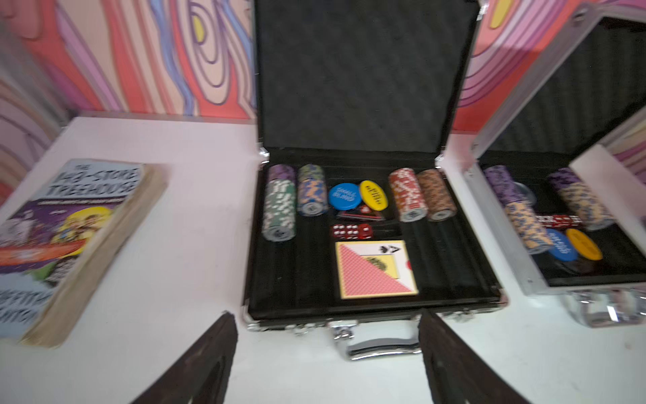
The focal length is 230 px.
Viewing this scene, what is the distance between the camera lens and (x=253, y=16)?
0.274 metres

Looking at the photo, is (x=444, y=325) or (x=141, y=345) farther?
(x=141, y=345)

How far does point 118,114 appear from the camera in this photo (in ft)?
1.390

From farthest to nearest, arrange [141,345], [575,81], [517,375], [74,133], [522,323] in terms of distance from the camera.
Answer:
[74,133], [575,81], [522,323], [517,375], [141,345]

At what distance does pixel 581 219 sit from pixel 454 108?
0.282 metres

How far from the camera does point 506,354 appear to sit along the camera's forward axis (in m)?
0.262

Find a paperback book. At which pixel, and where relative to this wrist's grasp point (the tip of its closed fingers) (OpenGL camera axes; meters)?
[69, 238], offset (-0.278, 0.010, -0.151)

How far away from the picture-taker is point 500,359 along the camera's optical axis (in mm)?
259

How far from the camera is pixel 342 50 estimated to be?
0.303m

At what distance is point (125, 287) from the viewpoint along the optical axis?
253 millimetres

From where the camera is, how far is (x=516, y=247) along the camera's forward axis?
31.4 centimetres

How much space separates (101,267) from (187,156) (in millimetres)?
185

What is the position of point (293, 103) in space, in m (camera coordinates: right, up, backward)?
(-0.043, 0.128, -0.323)

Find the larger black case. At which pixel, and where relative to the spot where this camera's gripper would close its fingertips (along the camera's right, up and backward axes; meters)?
[352,76], offset (0.040, 0.212, -0.223)

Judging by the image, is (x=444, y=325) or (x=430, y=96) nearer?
(x=444, y=325)

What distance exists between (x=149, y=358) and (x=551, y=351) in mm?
448

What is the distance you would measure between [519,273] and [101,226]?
1.744ft

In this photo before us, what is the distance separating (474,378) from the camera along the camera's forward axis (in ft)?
0.199

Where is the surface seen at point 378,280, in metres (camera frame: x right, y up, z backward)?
(0.064, -0.090, -0.266)
